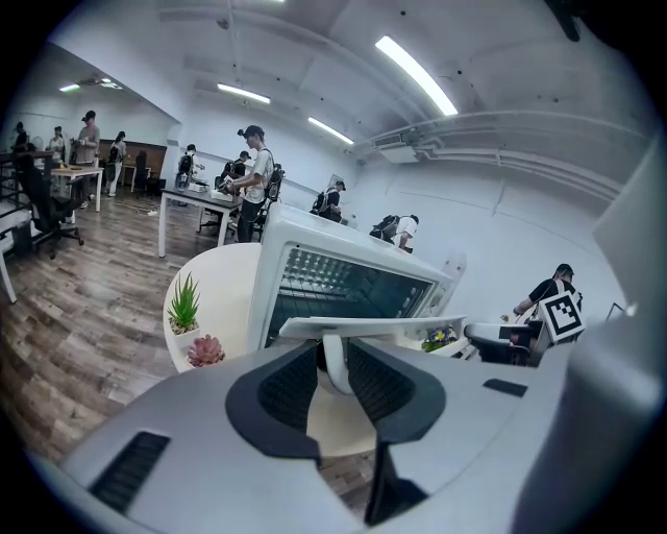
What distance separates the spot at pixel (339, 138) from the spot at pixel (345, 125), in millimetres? 537 mm
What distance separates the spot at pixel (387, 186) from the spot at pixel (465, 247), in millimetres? 2592 mm
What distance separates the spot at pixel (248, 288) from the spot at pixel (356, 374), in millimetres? 459 mm
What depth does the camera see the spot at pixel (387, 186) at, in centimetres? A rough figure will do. 379 cm
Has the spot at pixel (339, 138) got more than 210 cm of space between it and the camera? yes
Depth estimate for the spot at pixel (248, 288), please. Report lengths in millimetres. 460 mm
